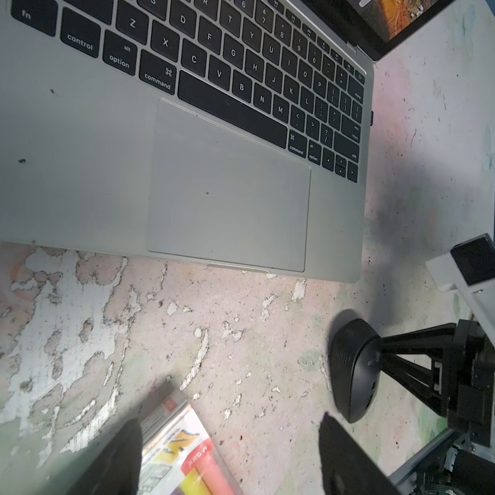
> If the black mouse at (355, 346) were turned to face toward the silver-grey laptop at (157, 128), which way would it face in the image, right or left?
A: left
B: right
A: left
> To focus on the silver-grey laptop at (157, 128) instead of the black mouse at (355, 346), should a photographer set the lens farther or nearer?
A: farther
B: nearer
B: nearer
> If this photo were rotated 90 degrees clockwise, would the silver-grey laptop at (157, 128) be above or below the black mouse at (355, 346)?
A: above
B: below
A: above
